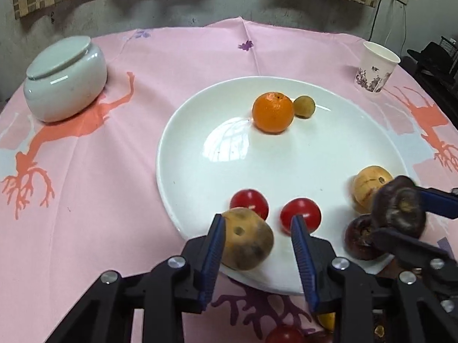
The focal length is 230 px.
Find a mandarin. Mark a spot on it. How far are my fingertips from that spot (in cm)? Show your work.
Where the fingertips would meet: pixel (256, 220), depth ~ 13.1 cm
Mandarin: pixel (273, 113), depth ~ 23.7 cm
Ahead = object depth - fingertip depth = 23.7 - 13.1 = 10.6 cm
Right of the fingertips ~ 1.7 cm
Down from the fingertips ~ -8.5 cm
Total distance = sqrt(ahead**2 + right**2 + down**2) = sqrt(10.6**2 + 1.7**2 + (-8.5)**2) = 13.7 cm
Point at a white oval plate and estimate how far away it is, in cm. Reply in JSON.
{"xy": [212, 154], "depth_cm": 22.5}
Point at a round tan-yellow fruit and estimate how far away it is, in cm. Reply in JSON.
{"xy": [250, 238], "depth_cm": 13.1}
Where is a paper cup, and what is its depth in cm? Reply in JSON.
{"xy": [379, 63], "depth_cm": 31.4}
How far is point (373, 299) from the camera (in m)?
0.061
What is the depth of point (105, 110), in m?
0.241
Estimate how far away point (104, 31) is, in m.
0.671
